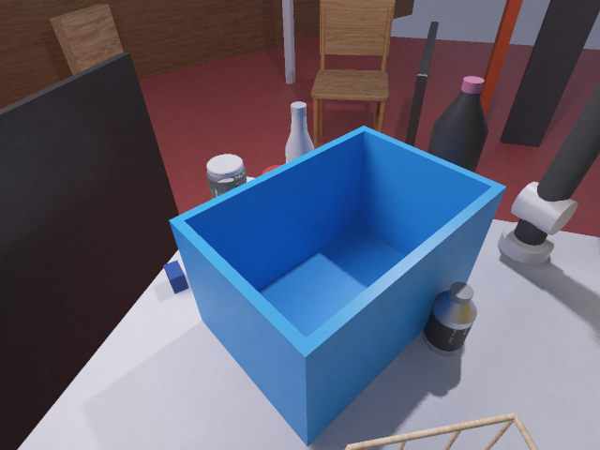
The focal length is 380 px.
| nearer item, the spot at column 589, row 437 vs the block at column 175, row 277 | The spot at column 589, row 437 |
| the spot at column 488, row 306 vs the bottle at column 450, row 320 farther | The spot at column 488, row 306 |
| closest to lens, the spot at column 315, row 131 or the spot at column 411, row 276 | The spot at column 411, row 276 |
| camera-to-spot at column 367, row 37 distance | 2.234 meters |
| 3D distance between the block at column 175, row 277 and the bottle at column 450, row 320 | 0.445 meters |
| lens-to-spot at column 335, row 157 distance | 0.636 meters |
